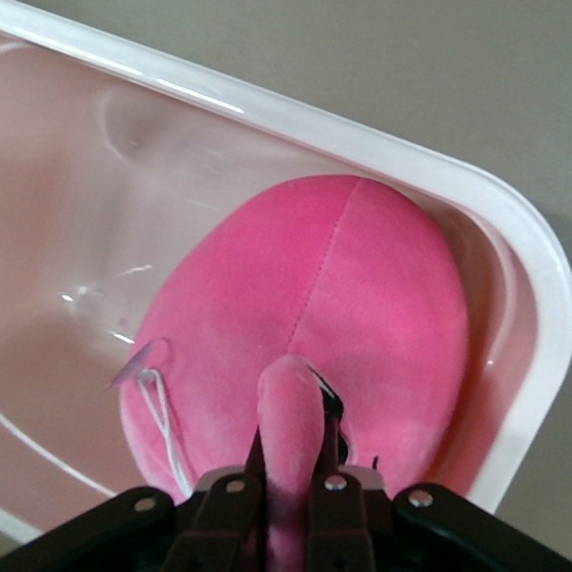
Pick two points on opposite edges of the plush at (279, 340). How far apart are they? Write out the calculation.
Physical size ≈ 12.5 cm
Opposite edges: (177, 268), (436, 452)
Size in the image = √((436 − 177)² + (452 − 268)²) = 318 px
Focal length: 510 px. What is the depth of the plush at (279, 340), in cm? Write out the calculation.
Depth = focal length × physical size ÷ size in the image = 510 × 12.5 ÷ 318 = 20.0 cm
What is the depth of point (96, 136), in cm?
34.3
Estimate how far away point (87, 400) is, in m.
0.330
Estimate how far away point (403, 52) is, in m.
0.299
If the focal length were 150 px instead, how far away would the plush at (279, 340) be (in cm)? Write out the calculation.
Depth = focal length × physical size ÷ size in the image = 150 × 12.5 ÷ 318 = 5.9 cm
